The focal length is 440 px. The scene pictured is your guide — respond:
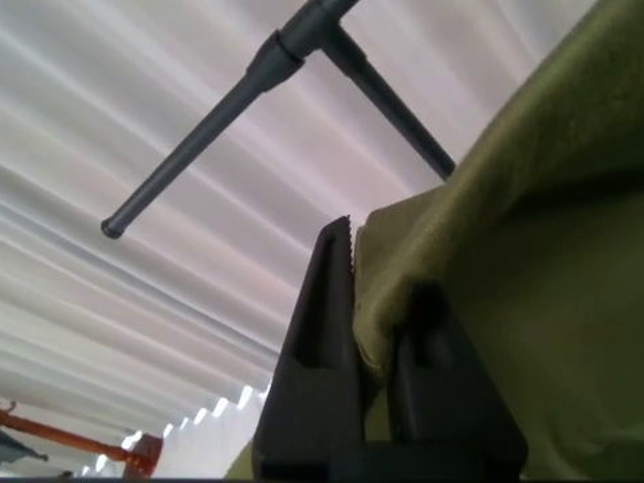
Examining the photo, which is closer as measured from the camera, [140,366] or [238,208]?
[238,208]

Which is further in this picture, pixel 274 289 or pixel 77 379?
pixel 77 379

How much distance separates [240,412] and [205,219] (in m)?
1.05

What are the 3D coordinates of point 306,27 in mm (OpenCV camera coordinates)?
(-13, -173, 350)

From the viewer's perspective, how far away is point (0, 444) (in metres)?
1.90

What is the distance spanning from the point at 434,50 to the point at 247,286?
0.89m

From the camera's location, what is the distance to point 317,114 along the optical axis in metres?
0.99

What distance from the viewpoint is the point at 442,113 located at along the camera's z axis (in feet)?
3.25

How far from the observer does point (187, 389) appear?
1.86 meters

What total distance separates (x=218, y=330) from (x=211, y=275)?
0.29 m

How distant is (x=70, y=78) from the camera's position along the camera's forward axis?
0.90 meters

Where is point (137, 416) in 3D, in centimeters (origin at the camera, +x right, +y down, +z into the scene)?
(-87.2, 82.9, 204.0)

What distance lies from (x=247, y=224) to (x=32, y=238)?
62.6 cm

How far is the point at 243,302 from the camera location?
1.46 meters

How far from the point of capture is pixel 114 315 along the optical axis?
1.51 metres

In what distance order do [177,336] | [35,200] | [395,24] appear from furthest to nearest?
[177,336]
[35,200]
[395,24]

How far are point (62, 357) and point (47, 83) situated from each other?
120.8 centimetres

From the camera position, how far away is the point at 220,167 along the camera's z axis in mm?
1079

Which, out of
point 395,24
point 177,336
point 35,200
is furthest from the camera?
point 177,336

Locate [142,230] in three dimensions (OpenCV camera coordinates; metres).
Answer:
(-0.502, -0.032, 1.215)

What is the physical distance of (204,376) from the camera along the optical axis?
1784 mm

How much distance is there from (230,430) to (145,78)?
151.0 cm

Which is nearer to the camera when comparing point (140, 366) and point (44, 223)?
point (44, 223)
